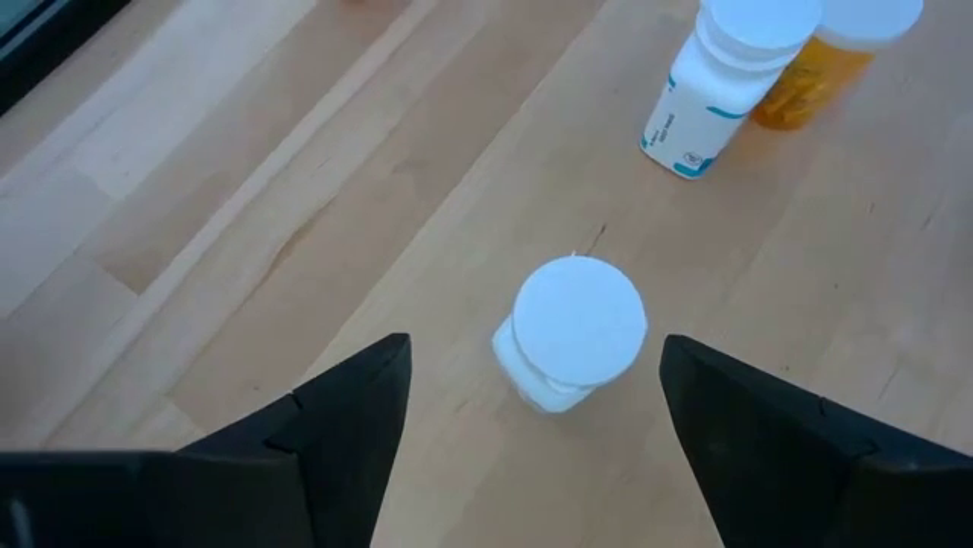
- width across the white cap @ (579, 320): 0.039 metres
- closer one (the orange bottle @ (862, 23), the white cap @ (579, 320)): The white cap
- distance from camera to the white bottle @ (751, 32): 0.173 metres
